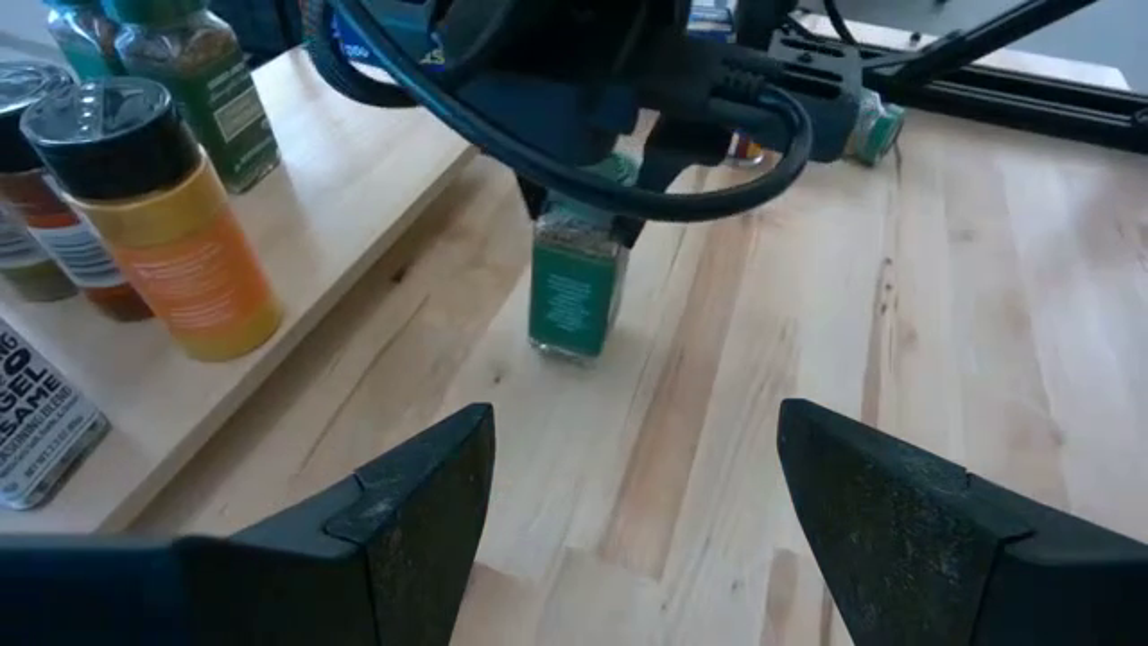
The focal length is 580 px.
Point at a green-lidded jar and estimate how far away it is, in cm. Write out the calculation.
Pixel: (580, 244)
Endpoints: (533, 272), (621, 288)
Span in the image = sqrt((621 - 533)**2 + (288 - 272)**2) = 89 px
Actual span ~ 4.3 cm
Distance from the camera = focal length * actual span / span in the image = 580 * 4.3 / 89 = 28.0 cm
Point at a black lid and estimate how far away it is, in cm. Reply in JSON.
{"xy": [104, 131], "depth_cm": 18.3}
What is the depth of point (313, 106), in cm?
40.5
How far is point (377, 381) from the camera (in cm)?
31.1
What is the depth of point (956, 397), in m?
0.320
